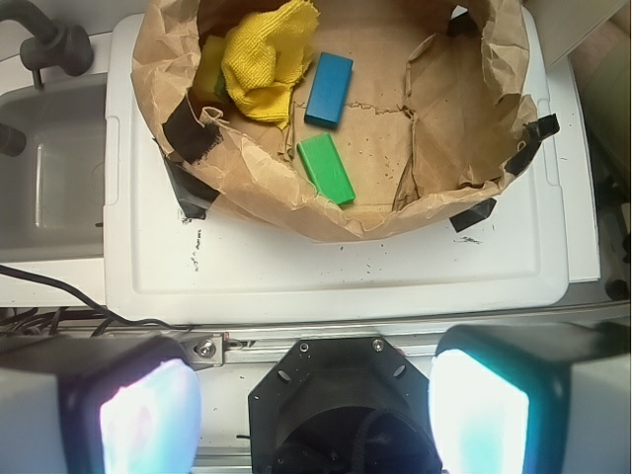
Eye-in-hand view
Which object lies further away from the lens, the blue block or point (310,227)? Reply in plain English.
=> Comparing the blue block with point (310,227), the object at greater depth is the blue block.
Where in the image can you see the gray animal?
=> No gray animal in view, so I can't say.
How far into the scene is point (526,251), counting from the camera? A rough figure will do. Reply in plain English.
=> The estimated depth of point (526,251) from the camera is 27 cm.
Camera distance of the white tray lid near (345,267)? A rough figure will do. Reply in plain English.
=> The white tray lid near (345,267) lies at roughly 28 cm from the camera.
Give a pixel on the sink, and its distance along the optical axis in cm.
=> (48,168), 35 cm
